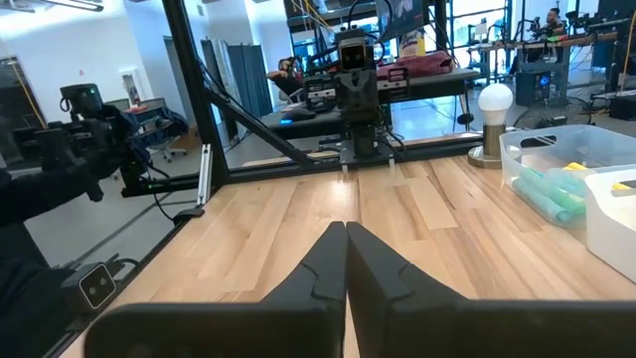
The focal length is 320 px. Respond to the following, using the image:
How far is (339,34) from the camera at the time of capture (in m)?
0.587

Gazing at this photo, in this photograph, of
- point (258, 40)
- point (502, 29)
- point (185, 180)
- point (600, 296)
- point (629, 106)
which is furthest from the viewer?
point (258, 40)

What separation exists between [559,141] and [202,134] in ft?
2.328

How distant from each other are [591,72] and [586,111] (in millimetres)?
803

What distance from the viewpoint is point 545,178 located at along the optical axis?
42.7cm

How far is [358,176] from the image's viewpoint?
2.292ft

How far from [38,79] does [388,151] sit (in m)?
5.933

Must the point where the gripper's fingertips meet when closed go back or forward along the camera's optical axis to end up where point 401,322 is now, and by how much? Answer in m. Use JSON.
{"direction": "back", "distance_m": 0.053}

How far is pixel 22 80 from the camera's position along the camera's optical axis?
15.085 ft

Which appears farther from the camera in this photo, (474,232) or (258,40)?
(258,40)

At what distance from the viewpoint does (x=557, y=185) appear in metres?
0.409

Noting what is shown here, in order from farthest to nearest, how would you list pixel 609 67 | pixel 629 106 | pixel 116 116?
pixel 609 67, pixel 629 106, pixel 116 116

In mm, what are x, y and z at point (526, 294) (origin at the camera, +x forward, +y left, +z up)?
(315, -207, -112)

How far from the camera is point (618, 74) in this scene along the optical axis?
3.426m

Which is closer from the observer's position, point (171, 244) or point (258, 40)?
point (171, 244)

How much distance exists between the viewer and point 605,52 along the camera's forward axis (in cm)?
354.5

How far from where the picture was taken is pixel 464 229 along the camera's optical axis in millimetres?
441

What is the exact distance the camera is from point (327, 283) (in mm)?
65

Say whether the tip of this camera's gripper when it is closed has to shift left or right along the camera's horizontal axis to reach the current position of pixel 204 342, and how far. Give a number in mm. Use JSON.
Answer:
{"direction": "left", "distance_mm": 23}

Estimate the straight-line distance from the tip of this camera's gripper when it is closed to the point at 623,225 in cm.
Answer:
33.8

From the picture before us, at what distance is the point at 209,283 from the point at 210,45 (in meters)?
5.362

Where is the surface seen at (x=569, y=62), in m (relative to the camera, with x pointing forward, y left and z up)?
(3.618, -2.874, 1.341)

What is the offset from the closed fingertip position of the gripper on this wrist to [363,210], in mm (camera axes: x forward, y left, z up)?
(437, -69, -31)

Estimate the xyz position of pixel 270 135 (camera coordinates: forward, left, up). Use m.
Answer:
(0.742, 0.103, 0.103)

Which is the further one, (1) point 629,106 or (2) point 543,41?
(2) point 543,41

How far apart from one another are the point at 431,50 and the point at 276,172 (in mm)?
799

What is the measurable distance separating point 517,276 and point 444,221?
0.453ft
